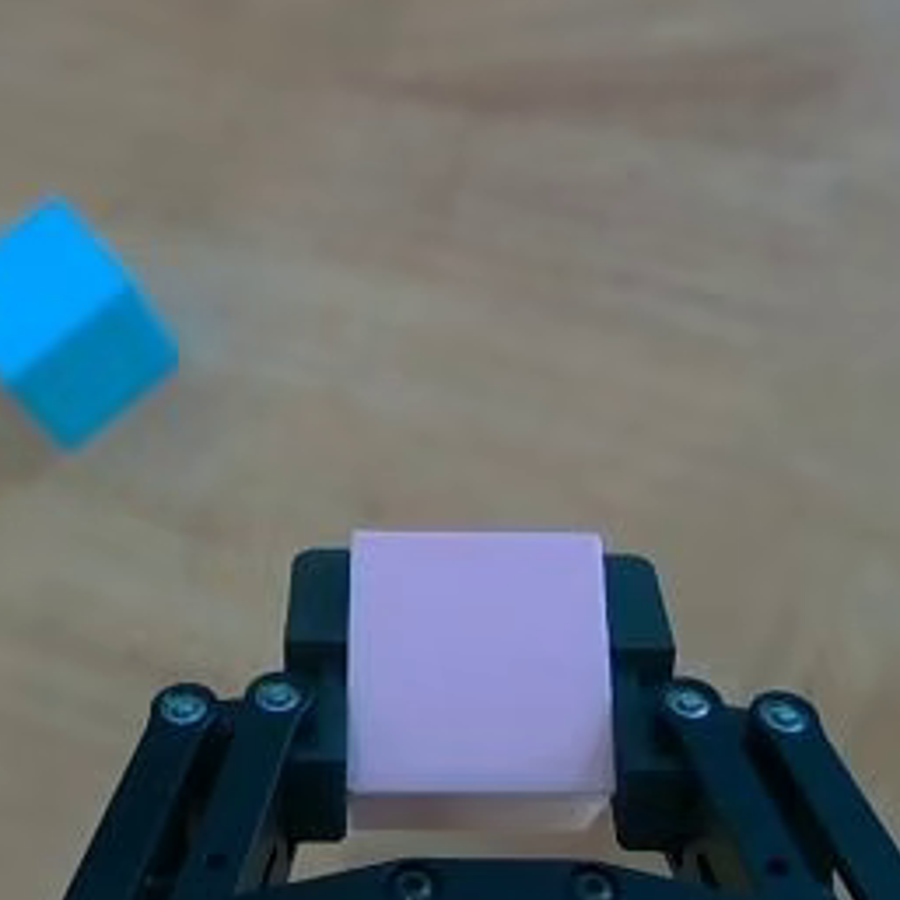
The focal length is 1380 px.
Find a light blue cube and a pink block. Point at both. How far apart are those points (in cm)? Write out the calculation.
Light blue cube: at (47, 309), depth ≈ 26.0 cm
Pink block: at (478, 632), depth ≈ 15.1 cm
Difference in the image plane ≈ 8.1 cm
Depth difference = 26.0 - 15.1 = 10.9 cm
Total distance = √(difference in the image plane² + depth difference²) = √(8.1² + 10.9²) = 13.6 cm
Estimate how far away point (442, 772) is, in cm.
14.2
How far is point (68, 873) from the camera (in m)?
0.229
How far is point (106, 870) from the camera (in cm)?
12.0
